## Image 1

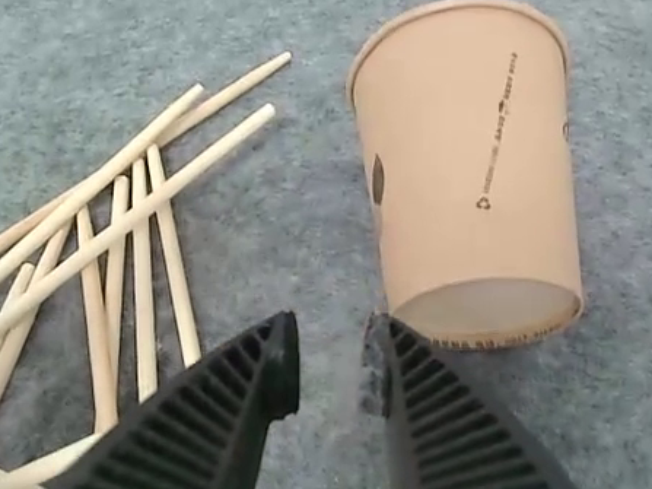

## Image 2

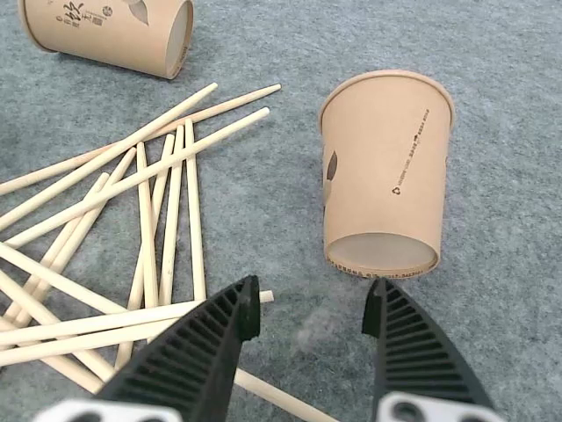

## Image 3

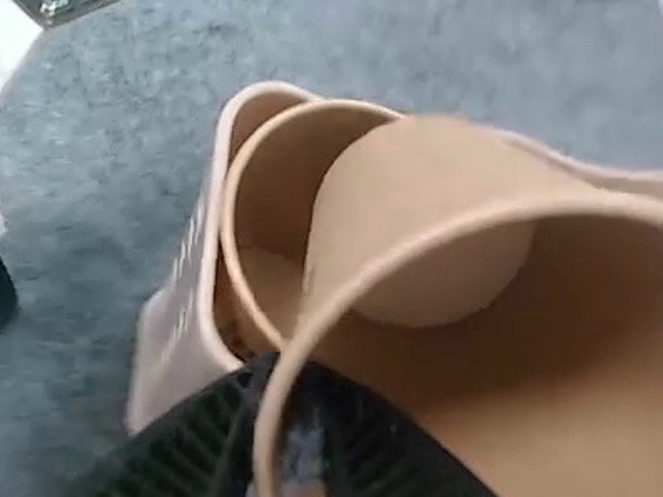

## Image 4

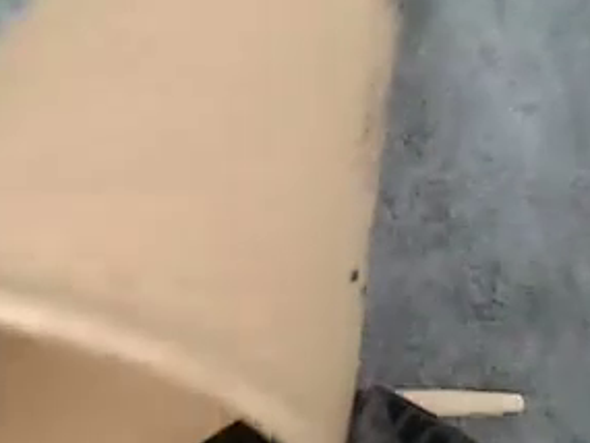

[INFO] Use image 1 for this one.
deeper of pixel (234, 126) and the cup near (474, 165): pixel (234, 126)
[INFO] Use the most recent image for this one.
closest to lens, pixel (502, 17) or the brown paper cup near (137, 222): brown paper cup near (137, 222)
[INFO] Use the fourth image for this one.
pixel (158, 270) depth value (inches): 4.0
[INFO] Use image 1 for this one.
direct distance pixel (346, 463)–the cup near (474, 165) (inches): 3.6
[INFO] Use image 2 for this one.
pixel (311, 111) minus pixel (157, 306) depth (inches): 3.2
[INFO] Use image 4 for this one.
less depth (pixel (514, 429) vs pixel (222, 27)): pixel (222, 27)
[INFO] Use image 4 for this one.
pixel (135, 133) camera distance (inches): 4.6
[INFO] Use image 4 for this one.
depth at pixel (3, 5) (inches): 7.5
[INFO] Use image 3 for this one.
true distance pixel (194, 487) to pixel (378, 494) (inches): 1.0
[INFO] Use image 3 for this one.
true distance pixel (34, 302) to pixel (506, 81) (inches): 10.4
